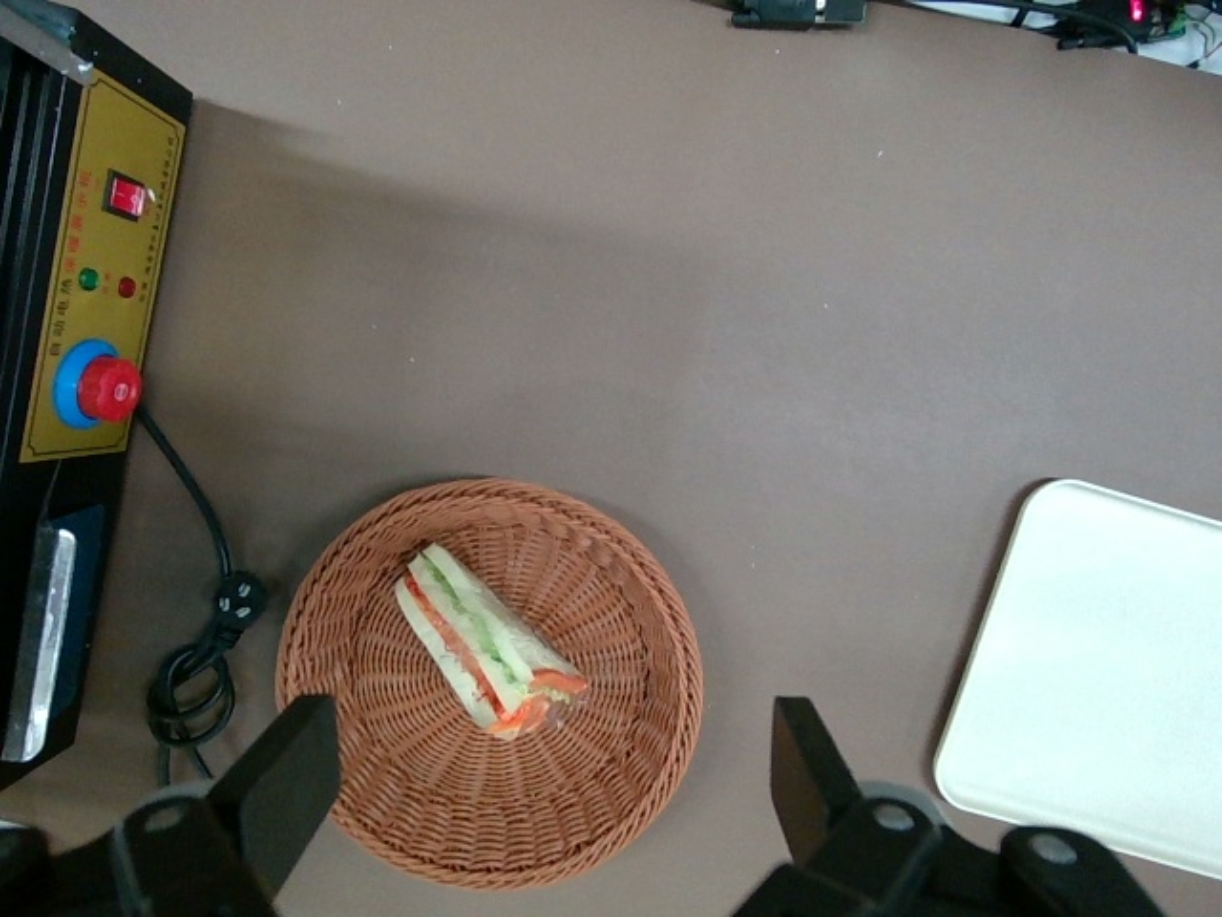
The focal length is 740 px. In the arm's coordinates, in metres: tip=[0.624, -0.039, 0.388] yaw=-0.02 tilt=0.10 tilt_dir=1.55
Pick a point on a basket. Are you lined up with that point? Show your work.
Basket: at (432, 742)
Where the gripper would land: (595, 512)
Error right in the picture ≈ -0.126 m
Error up in the picture ≈ -0.178 m
Picture right, in the arm's axes = (cos(yaw), sin(yaw)) = (cos(-0.02), sin(-0.02)) = (1.000, -0.020)
Picture up, in the arm's axes = (-sin(yaw), cos(yaw)) = (0.020, 1.000)
Move = error right · picture right + error up · picture up = -0.126 · (1.000, -0.020) + (-0.178) · (0.020, 1.000) = (-0.130, -0.175) m
Target = tip + move = (0.624, -0.039) + (-0.130, -0.175) = (0.494, -0.214) m
Distance to move = √((-0.130)² + (-0.175)²) = 0.218 m
Lined up (within 0.02 m)? 0.218 ≥ 0.02, so no
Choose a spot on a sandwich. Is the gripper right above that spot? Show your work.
Sandwich: at (487, 640)
Where the gripper would land: (595, 512)
Error right in the picture ≈ -0.068 m
Error up in the picture ≈ -0.073 m
Picture right, in the arm's axes = (cos(yaw), sin(yaw)) = (cos(-0.02), sin(-0.02)) = (1.000, -0.020)
Picture up, in the arm's axes = (-sin(yaw), cos(yaw)) = (0.020, 1.000)
Move = error right · picture right + error up · picture up = -0.068 · (1.000, -0.020) + (-0.073) · (0.020, 1.000) = (-0.069, -0.072) m
Target = tip + move = (0.624, -0.039) + (-0.069, -0.072) = (0.555, -0.111) m
Distance to move = √((-0.069)² + (-0.072)²) = 0.100 m
Lined up (within 0.02 m)? 0.100 ≥ 0.02, so no
